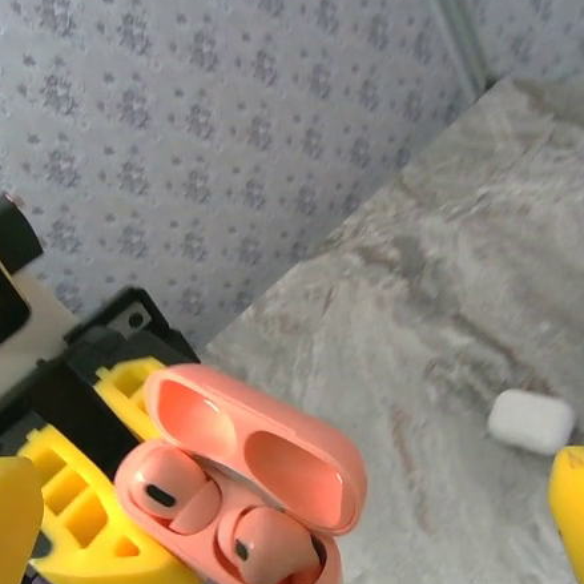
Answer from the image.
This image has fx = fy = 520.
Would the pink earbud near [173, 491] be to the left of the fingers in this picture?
yes

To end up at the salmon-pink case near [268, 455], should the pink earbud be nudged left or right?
right

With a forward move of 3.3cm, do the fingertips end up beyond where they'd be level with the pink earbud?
yes

